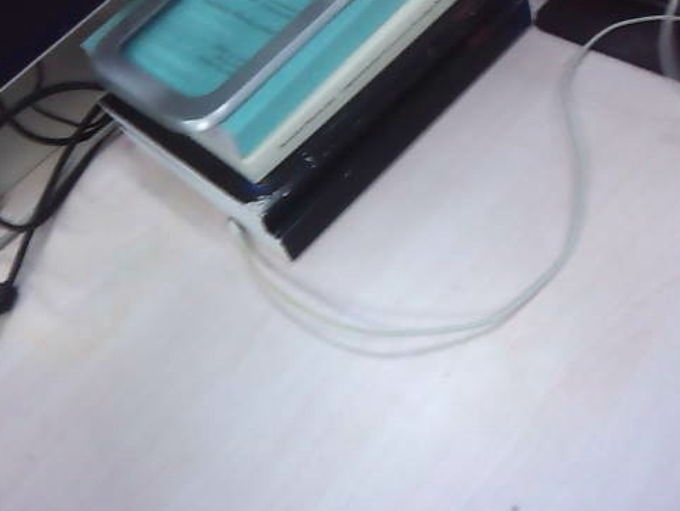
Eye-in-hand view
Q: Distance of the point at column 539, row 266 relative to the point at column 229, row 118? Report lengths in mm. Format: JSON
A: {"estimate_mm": 229}
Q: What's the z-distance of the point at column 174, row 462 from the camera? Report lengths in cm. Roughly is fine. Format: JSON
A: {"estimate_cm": 41}
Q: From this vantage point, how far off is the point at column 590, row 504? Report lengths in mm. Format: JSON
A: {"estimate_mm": 346}
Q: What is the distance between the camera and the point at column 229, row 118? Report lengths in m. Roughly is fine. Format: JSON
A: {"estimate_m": 0.43}
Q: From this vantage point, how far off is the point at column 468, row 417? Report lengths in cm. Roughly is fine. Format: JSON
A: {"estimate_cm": 38}
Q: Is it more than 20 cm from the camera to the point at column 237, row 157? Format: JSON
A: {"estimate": true}
